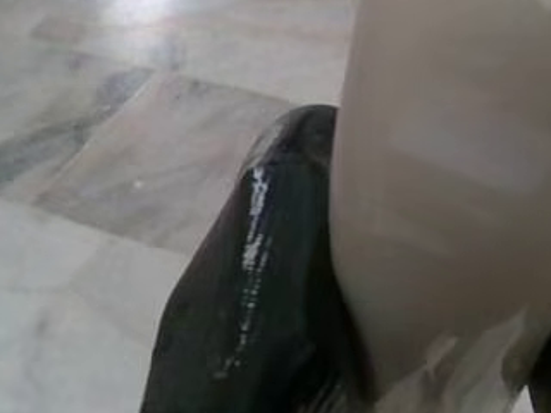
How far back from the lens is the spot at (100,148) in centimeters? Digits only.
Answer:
105.6
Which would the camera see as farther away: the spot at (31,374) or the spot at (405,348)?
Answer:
spot at (31,374)
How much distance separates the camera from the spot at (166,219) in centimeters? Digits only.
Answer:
96.8
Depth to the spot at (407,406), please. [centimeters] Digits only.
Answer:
6.9
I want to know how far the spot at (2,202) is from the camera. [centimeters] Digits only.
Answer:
101.9
